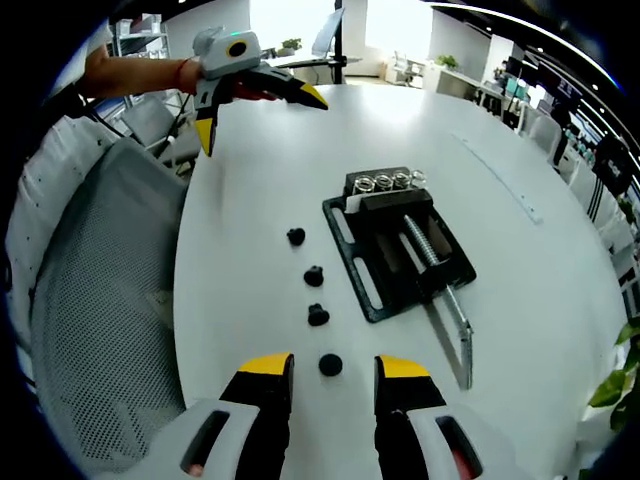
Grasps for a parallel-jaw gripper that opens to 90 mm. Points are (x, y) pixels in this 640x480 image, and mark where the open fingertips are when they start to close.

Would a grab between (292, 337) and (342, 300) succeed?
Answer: Yes

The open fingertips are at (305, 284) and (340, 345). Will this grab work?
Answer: No

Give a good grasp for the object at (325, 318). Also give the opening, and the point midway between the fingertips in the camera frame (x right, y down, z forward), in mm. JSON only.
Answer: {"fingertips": [[296, 318], [341, 312]], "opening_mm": 40, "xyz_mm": [-10, 52, 180]}

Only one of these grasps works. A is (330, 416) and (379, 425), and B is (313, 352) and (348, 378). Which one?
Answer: B

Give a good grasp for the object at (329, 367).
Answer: [[307, 356], [354, 373]]

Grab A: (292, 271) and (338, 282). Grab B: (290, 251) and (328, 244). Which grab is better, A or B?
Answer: A

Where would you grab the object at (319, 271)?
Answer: [[292, 279], [334, 274]]

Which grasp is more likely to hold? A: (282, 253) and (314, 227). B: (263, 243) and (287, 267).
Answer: A

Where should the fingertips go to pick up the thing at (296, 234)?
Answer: [[277, 242], [315, 234]]

